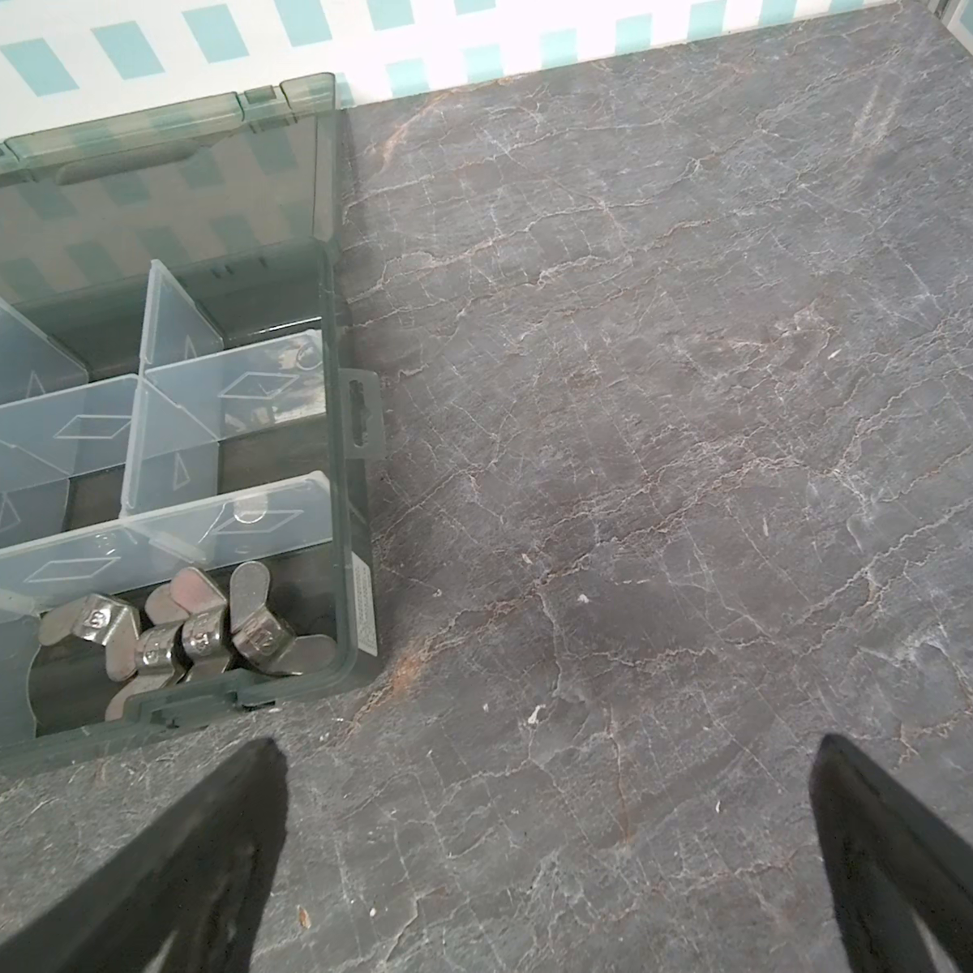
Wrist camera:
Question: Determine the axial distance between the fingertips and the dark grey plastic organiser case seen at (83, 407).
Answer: Approximately 15.7 centimeters

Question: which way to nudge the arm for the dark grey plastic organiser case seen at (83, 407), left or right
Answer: Left

